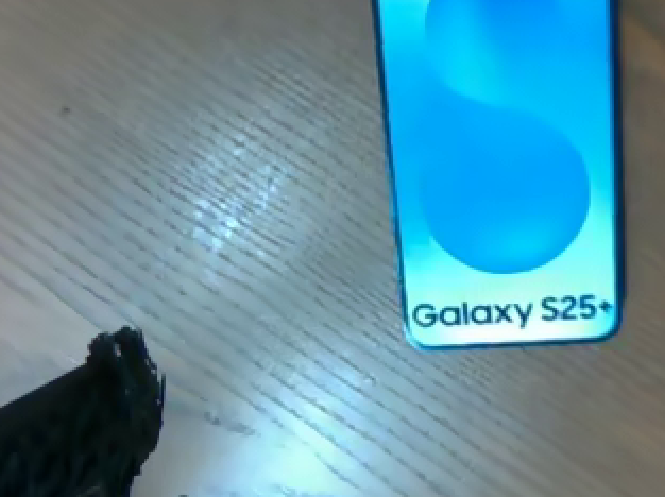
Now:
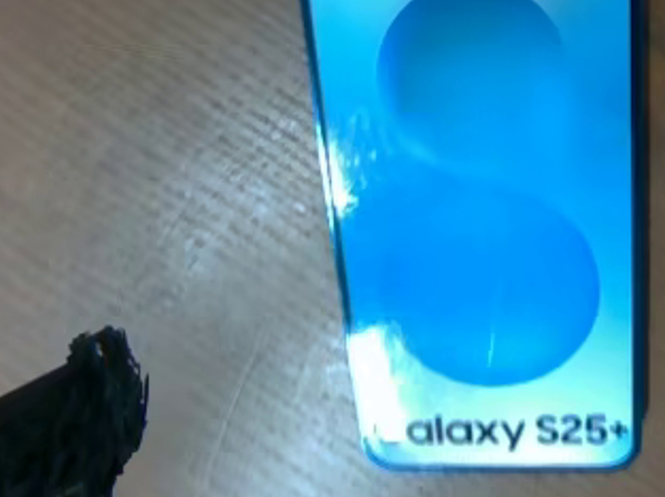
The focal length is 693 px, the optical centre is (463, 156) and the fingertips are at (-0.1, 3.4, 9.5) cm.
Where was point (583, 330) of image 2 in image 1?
[575, 226]
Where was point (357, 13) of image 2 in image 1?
out of view
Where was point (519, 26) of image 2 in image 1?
out of view
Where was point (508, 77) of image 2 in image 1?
[520, 30]
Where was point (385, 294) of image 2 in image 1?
[425, 200]
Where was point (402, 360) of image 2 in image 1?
[436, 255]
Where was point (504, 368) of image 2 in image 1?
[515, 258]
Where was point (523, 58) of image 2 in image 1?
[531, 15]
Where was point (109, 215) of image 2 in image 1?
[204, 146]
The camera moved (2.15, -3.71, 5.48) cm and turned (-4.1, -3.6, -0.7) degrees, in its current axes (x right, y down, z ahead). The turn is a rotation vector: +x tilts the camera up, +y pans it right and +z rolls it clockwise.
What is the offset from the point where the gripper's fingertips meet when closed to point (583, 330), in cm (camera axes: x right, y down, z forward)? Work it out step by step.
Match in image 1: (575, 226)
Lens distortion: small
Without the rotation = (575, 226) rotated by (4.1, 3.6, 0.7) degrees = (619, 178)
Shift in y = 178 − 330 = -152 px
Pixels from centre = 178 − 156 = 22 px
Depth = (focal length × move down − pixels from centre × move ahead) ÷ shift = (693 × (-3.71) − 22 × 5.48) ÷ (-152) = (-2571.03 − 120.56) ÷ (-152) = -2691.59 ÷ (-152) = 17.7 cm
Right of the camera = (x − centre x) × depth ÷ focal length = (583 − 463) × 17.7 ÷ 693 = 3.1 cm
Down from the camera = (y − centre y) × depth ÷ focal length = (330 − 156) × 17.7 ÷ 693 = 4.4 cm
Offset = (right, down, depth) − fingertips = (3.1, 4.4, 17.7) − (-0.1, 3.4, 9.5) = (3.2, 1.0, 8.2) cm
Would closing now pinch that exact spot? no
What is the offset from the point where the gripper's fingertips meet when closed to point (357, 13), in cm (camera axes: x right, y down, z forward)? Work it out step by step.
Match in image 1: out of view, so can't triangulate
Depth ≈ 15.6 cm
Right of the camera = (x − centre x) × depth ÷ focal length = (357 − 463) × 15.6 ÷ 693 = -2.4 cm
Down from the camera = (y − centre y) × depth ÷ focal length = (13 − 156) × 15.6 ÷ 693 = -3.2 cm
Offset = (right, down, depth) − fingertips = (-2.4, -3.2, 15.6) − (-0.1, 3.4, 9.5) = (-2.3, -6.6, 6.1) cm
Would closing now pinch that exact spot? no
